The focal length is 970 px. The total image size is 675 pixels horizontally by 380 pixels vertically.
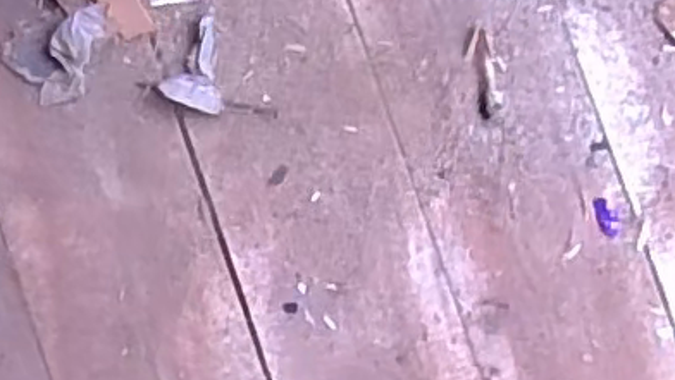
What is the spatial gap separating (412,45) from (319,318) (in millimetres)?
254

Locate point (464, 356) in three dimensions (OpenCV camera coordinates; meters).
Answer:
(0.109, 0.144, 0.860)

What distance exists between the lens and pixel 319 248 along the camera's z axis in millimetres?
851

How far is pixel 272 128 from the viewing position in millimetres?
849

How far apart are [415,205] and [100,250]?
276 millimetres

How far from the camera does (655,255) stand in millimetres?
889

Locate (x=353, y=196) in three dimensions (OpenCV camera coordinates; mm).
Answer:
(14, 6, 855)

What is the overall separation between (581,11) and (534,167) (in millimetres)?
148

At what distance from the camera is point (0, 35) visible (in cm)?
81.6

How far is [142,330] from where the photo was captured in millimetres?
824

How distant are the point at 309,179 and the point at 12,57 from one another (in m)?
0.277

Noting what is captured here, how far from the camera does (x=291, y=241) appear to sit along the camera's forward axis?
0.848m

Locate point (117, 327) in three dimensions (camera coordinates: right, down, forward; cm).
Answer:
(-18.7, 11.7, 82.0)

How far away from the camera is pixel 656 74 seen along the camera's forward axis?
0.897m

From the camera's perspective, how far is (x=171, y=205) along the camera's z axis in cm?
83.2

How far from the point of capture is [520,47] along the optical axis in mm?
880

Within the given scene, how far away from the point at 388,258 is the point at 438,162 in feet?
0.315

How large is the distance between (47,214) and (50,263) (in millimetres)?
43
